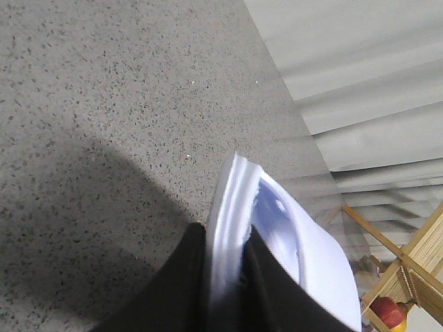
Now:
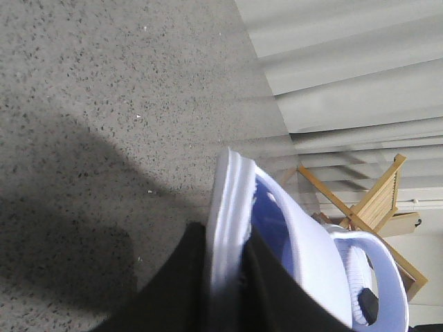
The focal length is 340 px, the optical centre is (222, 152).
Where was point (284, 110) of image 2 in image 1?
[323, 149]
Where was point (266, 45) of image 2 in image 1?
[301, 89]
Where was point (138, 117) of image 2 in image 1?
[188, 156]
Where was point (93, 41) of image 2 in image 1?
[153, 96]
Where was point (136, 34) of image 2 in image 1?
[185, 88]
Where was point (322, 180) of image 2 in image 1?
[369, 220]
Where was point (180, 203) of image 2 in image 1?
hidden
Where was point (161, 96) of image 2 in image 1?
[207, 138]
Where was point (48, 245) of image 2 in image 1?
[119, 261]
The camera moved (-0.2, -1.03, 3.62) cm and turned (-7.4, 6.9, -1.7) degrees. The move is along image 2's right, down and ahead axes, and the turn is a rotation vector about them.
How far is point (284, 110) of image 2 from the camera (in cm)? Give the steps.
In image 1: (323, 149)
Lens distortion: small
Corrected for the turn = (323, 149) rotated by (7.4, -6.9, 1.7) degrees = (281, 108)
Parallax in x = 281 - 284 = -3 px, too small to triangulate
Estimated depth ~ 80.9 cm
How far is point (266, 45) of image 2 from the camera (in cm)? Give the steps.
In image 1: (301, 89)
Lens distortion: small
Corrected for the turn = (301, 89) rotated by (7.4, -6.9, 1.7) degrees = (263, 46)
Parallax in x = 263 - 266 = -3 px, too small to triangulate
Estimated depth ~ 61.5 cm
